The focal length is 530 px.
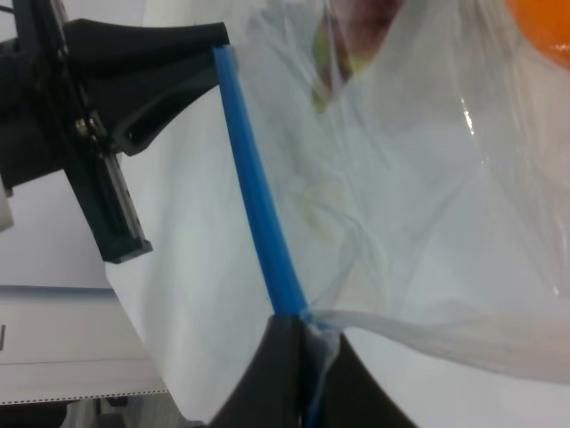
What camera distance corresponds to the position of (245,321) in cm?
41.4

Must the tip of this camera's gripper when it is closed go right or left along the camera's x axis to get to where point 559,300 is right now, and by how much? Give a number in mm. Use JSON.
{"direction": "right", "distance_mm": 101}

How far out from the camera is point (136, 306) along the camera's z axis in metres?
0.664

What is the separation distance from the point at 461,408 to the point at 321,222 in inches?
5.23

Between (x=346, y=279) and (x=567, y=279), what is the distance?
0.401 feet

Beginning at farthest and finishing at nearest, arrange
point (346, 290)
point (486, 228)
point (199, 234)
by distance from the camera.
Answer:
point (199, 234) > point (346, 290) > point (486, 228)

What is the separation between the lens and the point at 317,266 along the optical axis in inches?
13.05

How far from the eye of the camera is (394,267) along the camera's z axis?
0.269 metres

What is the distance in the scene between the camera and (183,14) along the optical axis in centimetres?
60.2

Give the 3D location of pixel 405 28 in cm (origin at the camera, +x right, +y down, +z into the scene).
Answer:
(6.5, -10.0, 28.7)

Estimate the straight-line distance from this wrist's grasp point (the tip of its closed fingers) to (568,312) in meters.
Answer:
0.132

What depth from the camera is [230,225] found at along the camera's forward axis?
453 mm

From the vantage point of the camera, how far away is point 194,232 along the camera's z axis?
0.520 meters

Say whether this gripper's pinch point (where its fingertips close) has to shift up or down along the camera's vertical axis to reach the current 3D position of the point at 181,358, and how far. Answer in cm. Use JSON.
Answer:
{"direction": "down", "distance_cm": 10.6}

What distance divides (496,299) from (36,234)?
720 mm

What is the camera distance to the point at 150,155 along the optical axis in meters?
0.668

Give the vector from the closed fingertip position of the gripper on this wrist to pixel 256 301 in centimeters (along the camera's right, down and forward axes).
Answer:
(-2.5, 3.3, 28.2)

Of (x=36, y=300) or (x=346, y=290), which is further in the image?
(x=36, y=300)

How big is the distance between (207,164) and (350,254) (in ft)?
0.800

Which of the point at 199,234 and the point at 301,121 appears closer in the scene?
the point at 301,121

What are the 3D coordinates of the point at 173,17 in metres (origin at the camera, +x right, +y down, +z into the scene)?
(-0.129, -0.234, 0.634)

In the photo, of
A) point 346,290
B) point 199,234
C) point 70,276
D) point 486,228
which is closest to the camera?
point 486,228

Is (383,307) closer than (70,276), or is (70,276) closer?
(383,307)

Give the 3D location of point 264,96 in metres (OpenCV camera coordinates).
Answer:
(-0.015, -0.095, 0.424)

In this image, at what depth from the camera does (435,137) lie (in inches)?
9.97

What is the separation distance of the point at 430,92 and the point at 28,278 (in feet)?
2.361

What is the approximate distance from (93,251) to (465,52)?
699 millimetres
